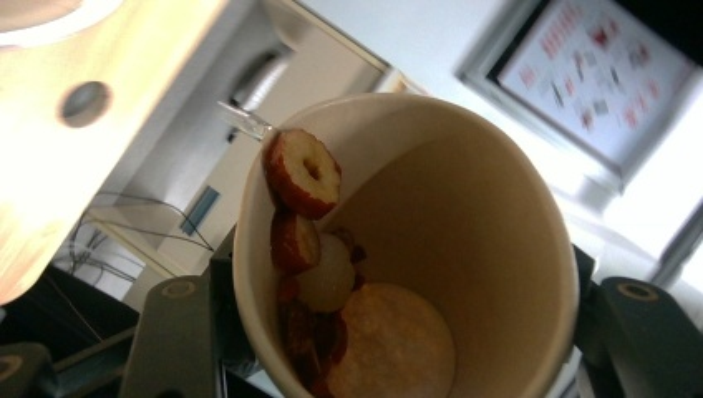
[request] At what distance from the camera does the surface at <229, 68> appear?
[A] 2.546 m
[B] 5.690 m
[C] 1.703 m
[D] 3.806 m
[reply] [C]
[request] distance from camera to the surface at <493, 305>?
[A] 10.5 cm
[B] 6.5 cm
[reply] [A]
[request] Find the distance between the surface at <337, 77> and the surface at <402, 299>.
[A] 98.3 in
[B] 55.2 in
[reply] [B]
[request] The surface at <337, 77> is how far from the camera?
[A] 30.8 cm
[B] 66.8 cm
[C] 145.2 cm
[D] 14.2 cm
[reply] [C]
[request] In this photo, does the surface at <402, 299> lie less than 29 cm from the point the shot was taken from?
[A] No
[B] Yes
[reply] [B]
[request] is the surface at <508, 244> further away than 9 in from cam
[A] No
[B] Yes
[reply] [A]
